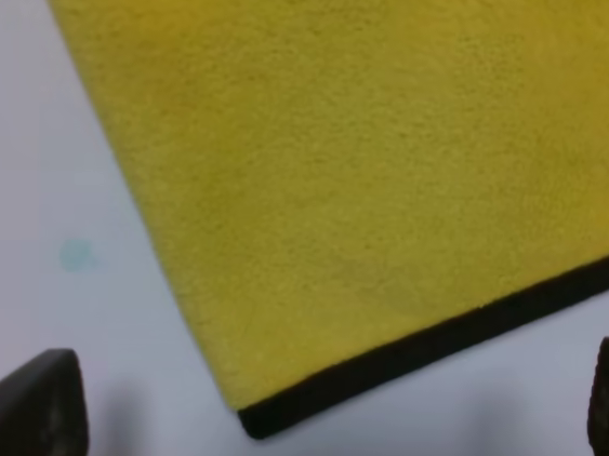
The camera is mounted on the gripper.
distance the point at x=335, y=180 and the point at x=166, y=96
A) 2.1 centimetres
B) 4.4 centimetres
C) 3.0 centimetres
B)

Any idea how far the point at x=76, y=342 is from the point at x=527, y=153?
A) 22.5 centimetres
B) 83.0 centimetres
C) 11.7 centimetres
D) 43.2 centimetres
C)

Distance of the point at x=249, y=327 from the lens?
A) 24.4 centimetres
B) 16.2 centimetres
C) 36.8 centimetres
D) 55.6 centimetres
B)

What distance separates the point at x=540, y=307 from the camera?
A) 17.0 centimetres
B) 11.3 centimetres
A)

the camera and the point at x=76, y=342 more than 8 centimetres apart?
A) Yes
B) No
A)

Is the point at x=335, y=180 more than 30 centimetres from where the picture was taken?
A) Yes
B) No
B)

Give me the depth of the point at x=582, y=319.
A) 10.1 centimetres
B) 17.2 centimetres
B)

